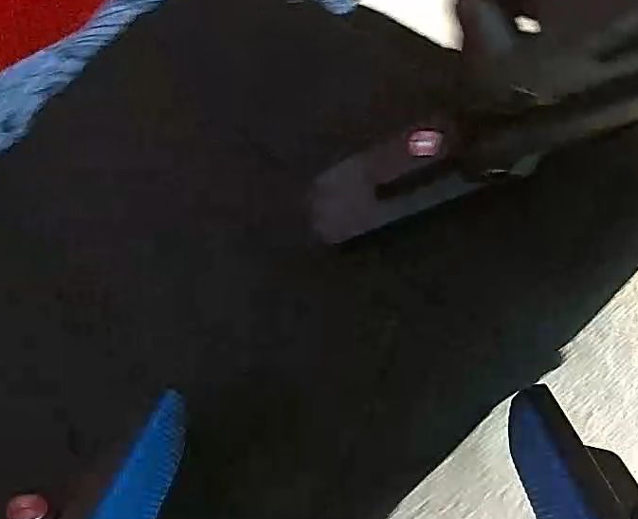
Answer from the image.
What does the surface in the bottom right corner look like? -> It is a pale, off-white surface with a slightly rough texture.
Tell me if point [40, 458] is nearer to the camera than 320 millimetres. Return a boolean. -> true
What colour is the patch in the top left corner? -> Red
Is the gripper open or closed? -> The gripper is open, with its two fingers spread apart.
